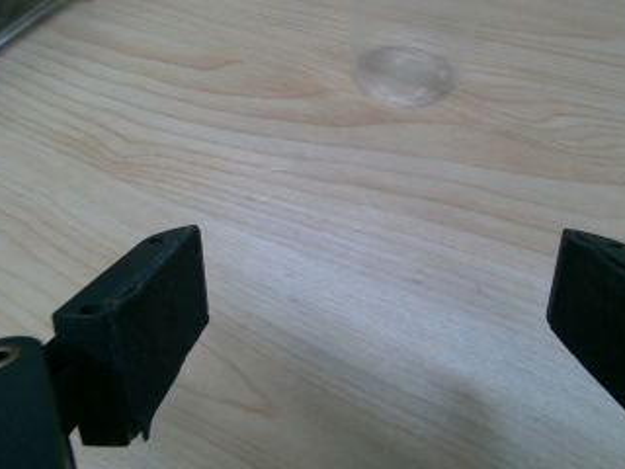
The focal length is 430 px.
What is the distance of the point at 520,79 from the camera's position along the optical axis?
0.194m

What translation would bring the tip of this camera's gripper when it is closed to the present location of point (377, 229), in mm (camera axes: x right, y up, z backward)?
(7, 8, -41)

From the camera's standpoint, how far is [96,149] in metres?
0.184

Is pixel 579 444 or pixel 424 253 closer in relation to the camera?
pixel 579 444

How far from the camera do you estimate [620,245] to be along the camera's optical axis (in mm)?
78

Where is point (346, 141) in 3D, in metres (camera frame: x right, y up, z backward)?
(0.015, 0.039, -0.178)

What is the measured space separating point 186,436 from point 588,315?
0.105 meters

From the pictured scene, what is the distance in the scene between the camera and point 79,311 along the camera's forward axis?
65 mm

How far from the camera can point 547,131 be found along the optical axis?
174mm

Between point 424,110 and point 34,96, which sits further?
point 34,96

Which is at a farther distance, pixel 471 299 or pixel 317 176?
pixel 317 176

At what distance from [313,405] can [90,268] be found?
0.090 m

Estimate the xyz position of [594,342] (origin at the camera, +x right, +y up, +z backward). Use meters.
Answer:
(0.054, -0.021, -0.077)

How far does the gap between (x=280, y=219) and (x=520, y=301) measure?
8.7 centimetres

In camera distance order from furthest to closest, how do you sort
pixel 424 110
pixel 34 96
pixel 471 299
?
pixel 34 96, pixel 424 110, pixel 471 299

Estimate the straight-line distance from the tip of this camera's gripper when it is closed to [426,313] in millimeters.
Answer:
35

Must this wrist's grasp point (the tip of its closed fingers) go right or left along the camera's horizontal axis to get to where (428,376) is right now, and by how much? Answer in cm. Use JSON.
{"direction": "right", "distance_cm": 1.8}

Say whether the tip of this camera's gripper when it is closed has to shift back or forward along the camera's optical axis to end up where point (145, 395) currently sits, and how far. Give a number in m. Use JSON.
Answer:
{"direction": "back", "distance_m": 0.041}

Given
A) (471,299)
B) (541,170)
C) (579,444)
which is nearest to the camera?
(579,444)

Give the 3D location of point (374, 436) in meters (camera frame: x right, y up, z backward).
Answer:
(0.017, -0.055, -0.115)

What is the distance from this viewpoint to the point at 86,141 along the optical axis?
18.6 centimetres

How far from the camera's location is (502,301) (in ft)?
0.439

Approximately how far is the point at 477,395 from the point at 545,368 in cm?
2.3

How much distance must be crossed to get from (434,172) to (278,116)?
2.87 inches

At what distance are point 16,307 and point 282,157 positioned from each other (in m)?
0.105

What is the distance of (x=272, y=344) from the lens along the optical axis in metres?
0.132

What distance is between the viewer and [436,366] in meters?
0.124
